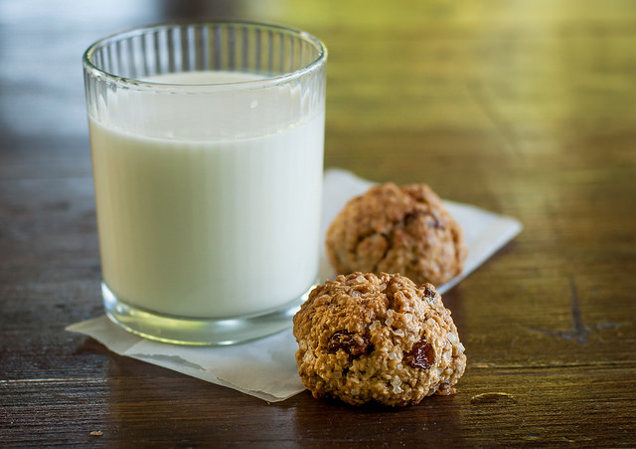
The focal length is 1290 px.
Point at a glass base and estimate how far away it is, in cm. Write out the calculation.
Pixel: (197, 326)
Edge pixels: (107, 316), (290, 326)
Size in the image = √((290 − 107)² + (326 − 316)²) = 183 px
Actual size ≈ 6.2 cm
Distance = focal length × actual size / size in the image = 1290 × 6.2 / 183 = 43.7 cm
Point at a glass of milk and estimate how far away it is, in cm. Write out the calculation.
Pixel: (208, 177)
Edge pixels: (205, 341), (208, 22)
Size in the image = √((208 − 205)² + (341 − 22)²) = 319 px
Actual size ≈ 10.4 cm
Distance = focal length × actual size / size in the image = 1290 × 10.4 / 319 = 42.1 cm
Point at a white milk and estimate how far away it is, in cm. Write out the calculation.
Pixel: (207, 212)
Edge pixels: (97, 200), (318, 226)
Size in the image = √((318 − 97)² + (226 − 200)²) = 223 px
Actual size ≈ 7.2 cm
Distance = focal length × actual size / size in the image = 1290 × 7.2 / 223 = 41.7 cm
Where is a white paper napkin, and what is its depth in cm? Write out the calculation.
Pixel: (277, 348)
Edge pixels: (118, 352), (508, 217)
Size in the image = √((508 − 118)² + (352 − 217)²) = 413 px
Actual size ≈ 13.7 cm
Distance = focal length × actual size / size in the image = 1290 × 13.7 / 413 = 42.8 cm
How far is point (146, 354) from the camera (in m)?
0.425
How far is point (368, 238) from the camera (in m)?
0.459
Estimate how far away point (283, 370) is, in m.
0.418
